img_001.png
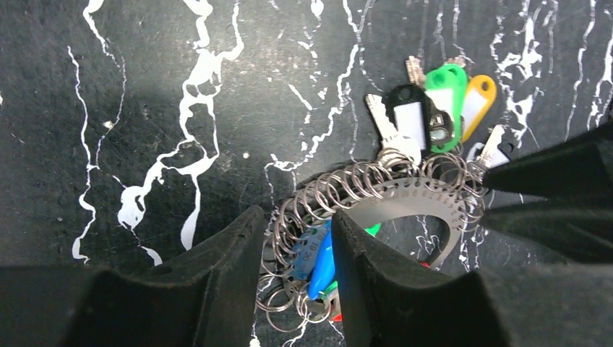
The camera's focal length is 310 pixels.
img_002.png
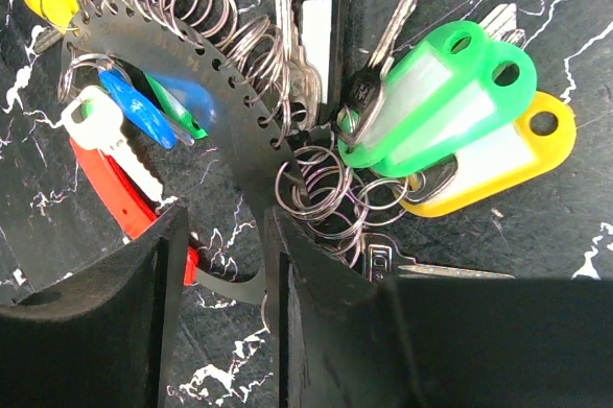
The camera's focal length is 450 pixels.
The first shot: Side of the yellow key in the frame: right.
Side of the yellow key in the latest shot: right.
